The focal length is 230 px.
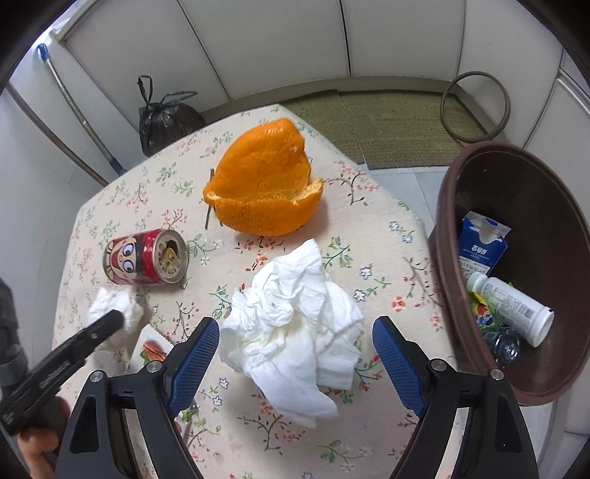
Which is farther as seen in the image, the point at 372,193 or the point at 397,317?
the point at 372,193

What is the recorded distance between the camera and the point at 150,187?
0.843 feet

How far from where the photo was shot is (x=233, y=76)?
20.25 inches

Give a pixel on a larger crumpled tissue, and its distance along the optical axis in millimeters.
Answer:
(291, 332), 123 millimeters

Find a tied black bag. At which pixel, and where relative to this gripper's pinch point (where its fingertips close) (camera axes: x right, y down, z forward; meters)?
(166,118), offset (-0.368, -0.429, 0.341)

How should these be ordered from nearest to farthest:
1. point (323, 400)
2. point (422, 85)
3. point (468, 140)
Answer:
1. point (323, 400)
2. point (468, 140)
3. point (422, 85)

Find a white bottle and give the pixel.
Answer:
[513, 306]

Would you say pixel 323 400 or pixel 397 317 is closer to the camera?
pixel 323 400

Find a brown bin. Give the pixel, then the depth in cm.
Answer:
(454,228), 12.7 cm

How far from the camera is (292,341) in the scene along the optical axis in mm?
121

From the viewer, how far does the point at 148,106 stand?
1.421 ft

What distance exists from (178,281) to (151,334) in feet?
0.191

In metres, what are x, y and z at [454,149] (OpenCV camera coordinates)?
(0.444, -0.307, 0.471)

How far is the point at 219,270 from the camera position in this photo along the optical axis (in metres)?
0.191

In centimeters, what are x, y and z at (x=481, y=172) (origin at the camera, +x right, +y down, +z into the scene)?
(20.3, -9.4, 17.6)

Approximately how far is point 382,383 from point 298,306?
0.085m

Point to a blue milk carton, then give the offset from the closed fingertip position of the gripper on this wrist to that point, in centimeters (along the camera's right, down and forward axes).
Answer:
(479, 240), offset (26.8, -6.3, 12.5)

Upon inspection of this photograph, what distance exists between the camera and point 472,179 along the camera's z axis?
0.592 feet

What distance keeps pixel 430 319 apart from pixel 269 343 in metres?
0.113

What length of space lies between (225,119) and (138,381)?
33.3 cm

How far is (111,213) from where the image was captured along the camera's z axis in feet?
0.853

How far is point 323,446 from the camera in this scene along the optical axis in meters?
0.124
